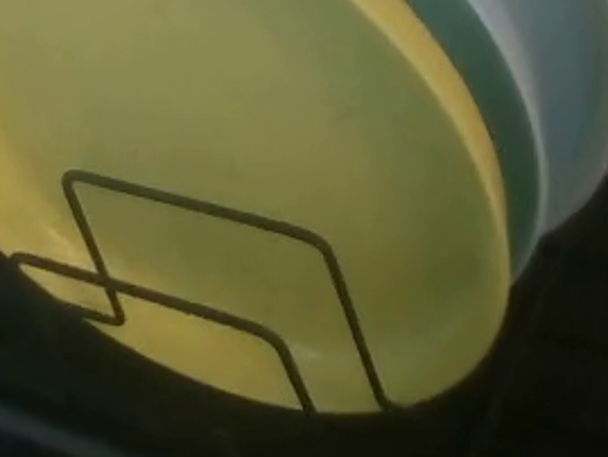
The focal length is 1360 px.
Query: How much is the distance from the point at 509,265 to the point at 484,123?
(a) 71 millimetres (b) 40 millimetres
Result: b
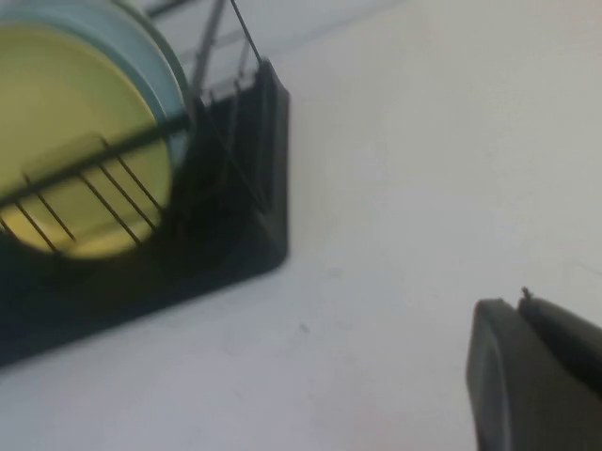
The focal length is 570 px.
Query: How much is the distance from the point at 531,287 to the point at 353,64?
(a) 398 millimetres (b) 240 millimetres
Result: a
